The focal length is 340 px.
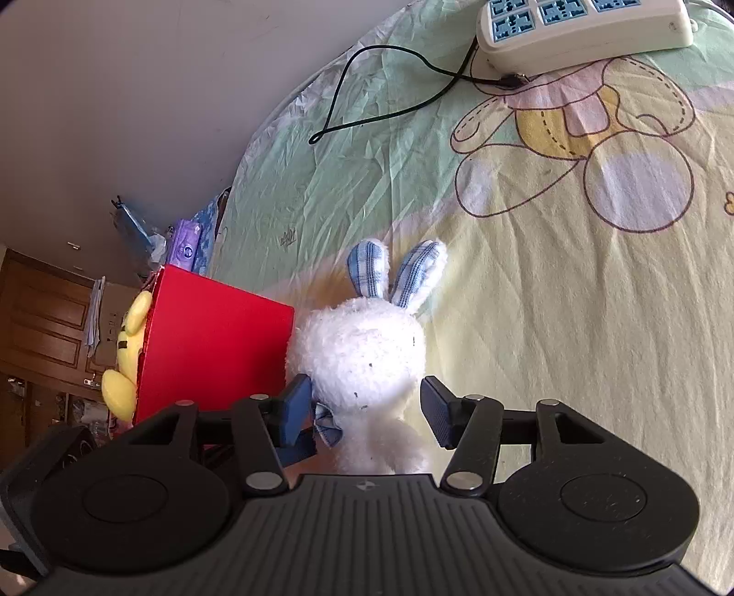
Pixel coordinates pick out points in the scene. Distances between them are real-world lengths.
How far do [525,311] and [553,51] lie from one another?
17.9cm

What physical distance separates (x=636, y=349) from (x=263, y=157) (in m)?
0.59

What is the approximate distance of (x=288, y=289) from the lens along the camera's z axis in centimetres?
34.4

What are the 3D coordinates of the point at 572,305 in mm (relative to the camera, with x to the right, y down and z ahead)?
(101, 4, 146)

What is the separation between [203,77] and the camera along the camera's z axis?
49.6 centimetres

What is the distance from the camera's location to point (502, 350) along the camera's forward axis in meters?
0.17

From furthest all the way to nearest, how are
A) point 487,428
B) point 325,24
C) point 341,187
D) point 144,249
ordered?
point 144,249 → point 325,24 → point 341,187 → point 487,428

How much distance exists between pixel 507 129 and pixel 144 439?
253 millimetres

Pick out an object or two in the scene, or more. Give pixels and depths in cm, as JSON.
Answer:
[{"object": "yellow tiger plush", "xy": [130, 331], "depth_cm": 20.7}, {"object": "red box", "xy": [214, 356], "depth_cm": 25.7}]

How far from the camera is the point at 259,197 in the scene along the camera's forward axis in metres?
0.49

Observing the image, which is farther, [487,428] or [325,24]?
[325,24]

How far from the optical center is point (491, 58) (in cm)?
19.4

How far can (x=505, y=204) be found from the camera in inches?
7.49

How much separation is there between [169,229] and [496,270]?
3.982 ft

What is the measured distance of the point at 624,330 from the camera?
0.12m

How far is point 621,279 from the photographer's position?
0.425ft

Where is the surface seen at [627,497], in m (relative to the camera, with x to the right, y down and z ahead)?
(0.048, 0.037, 0.041)

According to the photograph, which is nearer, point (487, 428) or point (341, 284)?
point (487, 428)
